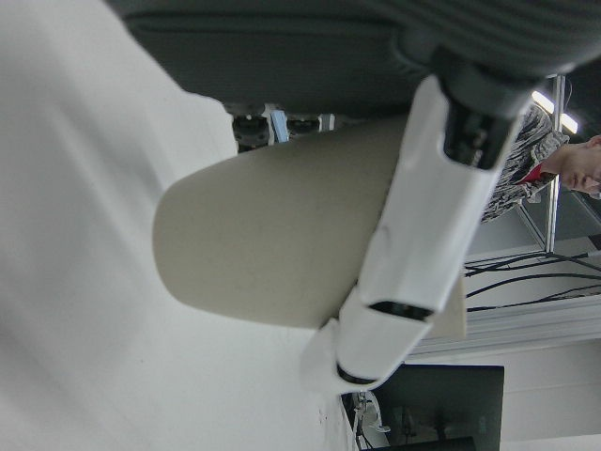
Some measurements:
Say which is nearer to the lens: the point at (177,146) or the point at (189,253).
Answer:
The point at (189,253)
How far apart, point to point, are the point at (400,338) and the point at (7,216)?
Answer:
16.2 cm
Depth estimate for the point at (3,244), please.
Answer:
17.2 cm
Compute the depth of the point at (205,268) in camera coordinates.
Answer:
14.5 cm
